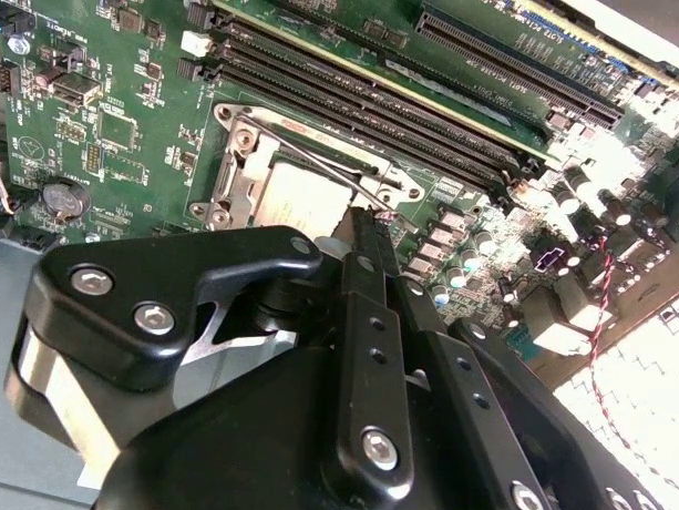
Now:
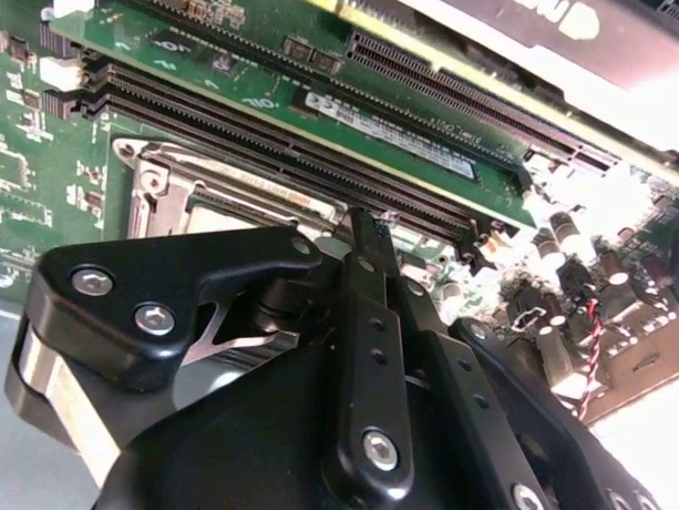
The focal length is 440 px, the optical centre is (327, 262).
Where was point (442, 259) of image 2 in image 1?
[477, 210]
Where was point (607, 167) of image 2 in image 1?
[613, 120]
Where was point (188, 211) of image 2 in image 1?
[271, 166]
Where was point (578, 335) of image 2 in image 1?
[591, 275]
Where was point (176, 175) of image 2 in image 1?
[265, 134]
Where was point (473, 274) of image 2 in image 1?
[506, 215]
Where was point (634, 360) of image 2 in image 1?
[638, 292]
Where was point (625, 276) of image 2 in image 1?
[628, 218]
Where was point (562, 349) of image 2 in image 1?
[577, 289]
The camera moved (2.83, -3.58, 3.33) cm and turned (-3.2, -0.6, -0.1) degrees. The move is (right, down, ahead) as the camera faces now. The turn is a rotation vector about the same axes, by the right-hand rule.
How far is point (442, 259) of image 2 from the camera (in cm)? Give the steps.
Match in image 1: (477, 210)
Lens distortion: small
Without the rotation = (477, 210) rotated by (3.2, 0.6, 0.1) degrees = (484, 185)
Disparity in y = 185 − 259 = -74 px
Pixels from centre = 185 − 262 = -77 px
Depth = (focal length × move down − pixels from centre × move ahead) / disparity = (440 × (-3.58) − (-77) × 3.33) / (-74) = (-1575.2 − (-256.41)) / (-74) = -1318.79 / (-74) = 17.8 cm
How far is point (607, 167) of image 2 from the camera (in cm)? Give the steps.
Match in image 1: (613, 120)
Lens distortion: small
Without the rotation = (613, 120) rotated by (3.2, 0.6, 0.1) degrees = (626, 92)
Disparity in y = 92 − 167 = -75 px
Pixels from centre = 92 − 262 = -170 px
Depth = (focal length × move down − pixels from centre × move ahead) / disparity = (440 × (-3.58) − (-170) × 3.33) / (-75) = (-1575.2 − (-566.1)) / (-75) = -1009.1 / (-75) = 13.5 cm
